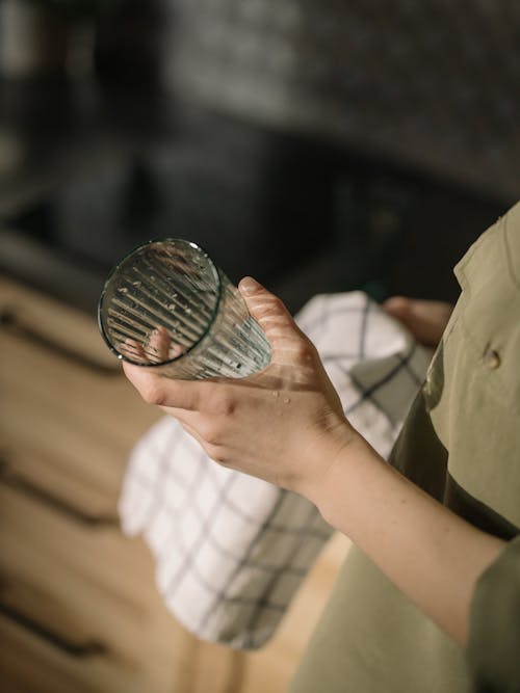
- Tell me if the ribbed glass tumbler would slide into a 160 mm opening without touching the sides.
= Yes.
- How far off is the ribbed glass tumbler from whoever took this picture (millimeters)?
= 867
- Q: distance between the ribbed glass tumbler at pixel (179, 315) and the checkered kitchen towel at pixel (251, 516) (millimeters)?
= 288
